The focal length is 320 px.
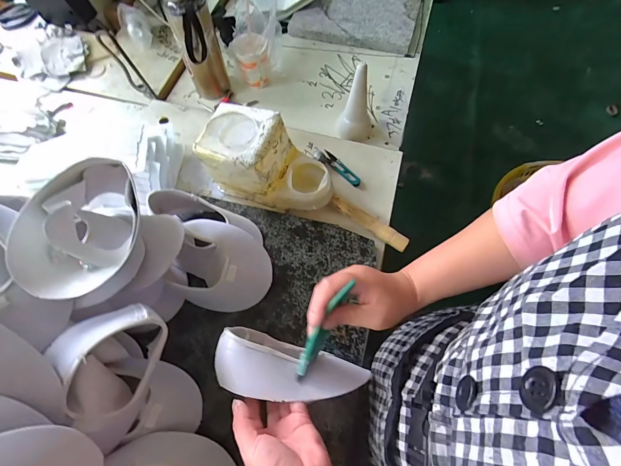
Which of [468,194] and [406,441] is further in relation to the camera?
[468,194]

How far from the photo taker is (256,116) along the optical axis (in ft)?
1.645

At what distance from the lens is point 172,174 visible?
23.05 inches

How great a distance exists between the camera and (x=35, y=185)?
0.559 metres

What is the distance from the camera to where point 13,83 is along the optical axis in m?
0.720

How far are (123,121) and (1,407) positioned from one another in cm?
56.4

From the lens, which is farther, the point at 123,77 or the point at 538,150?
the point at 538,150

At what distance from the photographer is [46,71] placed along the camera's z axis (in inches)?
28.28

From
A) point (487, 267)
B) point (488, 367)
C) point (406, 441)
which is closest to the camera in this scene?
point (488, 367)

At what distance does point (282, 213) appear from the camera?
0.560 metres

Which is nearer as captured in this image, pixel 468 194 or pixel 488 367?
pixel 488 367

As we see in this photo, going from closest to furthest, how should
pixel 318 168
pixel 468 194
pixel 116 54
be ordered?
1. pixel 318 168
2. pixel 116 54
3. pixel 468 194

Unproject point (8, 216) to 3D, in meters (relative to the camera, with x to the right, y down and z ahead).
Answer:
(-0.330, -0.018, 0.348)

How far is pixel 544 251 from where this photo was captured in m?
0.331

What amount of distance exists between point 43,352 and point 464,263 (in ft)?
1.474

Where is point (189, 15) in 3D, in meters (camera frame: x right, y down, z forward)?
(-0.206, -0.370, 0.553)

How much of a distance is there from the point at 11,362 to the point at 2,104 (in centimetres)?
70.4

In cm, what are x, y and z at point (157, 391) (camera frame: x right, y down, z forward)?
(-19.3, 20.1, 40.1)

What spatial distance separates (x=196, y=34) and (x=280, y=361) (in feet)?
1.875

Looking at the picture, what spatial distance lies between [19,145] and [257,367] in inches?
26.43

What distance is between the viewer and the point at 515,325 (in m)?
0.207

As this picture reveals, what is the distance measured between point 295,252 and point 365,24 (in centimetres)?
59.9

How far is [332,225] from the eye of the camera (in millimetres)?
552
